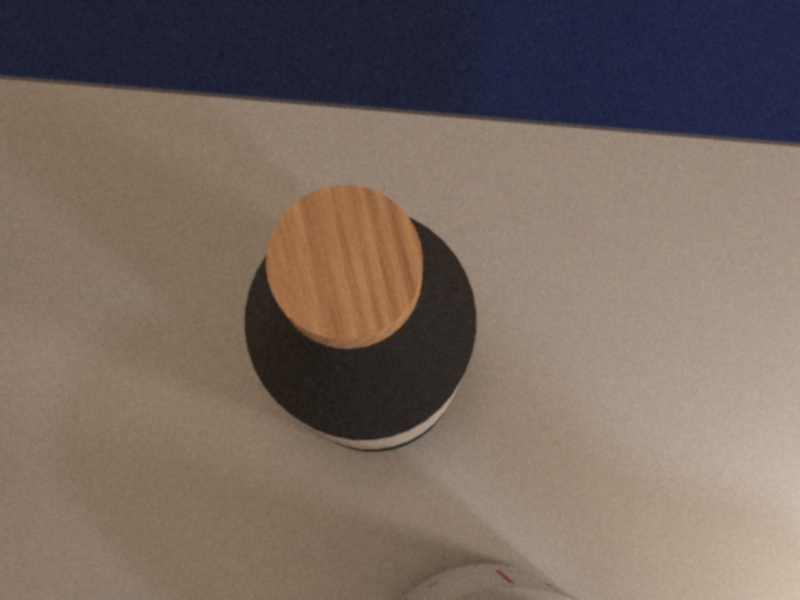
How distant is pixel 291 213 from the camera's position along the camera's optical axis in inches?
10.47

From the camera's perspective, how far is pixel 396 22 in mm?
1207

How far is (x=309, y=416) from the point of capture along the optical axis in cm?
34.8

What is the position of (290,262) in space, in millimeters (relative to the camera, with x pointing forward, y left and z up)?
(265, 21, 7)

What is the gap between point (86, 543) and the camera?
0.486m

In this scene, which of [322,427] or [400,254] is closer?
[400,254]

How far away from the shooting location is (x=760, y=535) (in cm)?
48.5

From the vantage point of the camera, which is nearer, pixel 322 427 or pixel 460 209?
pixel 322 427

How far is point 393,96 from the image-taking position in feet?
3.932

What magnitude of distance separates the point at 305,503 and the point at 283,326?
0.178 metres

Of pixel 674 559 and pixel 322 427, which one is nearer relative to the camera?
pixel 322 427

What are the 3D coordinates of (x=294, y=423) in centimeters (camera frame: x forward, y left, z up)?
(49.1, 3.7, -4.4)

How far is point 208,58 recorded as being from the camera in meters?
1.204

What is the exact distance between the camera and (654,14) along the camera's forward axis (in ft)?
3.961

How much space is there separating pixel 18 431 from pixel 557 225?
0.206 meters

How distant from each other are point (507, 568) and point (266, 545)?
8.7cm

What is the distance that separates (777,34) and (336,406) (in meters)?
0.968
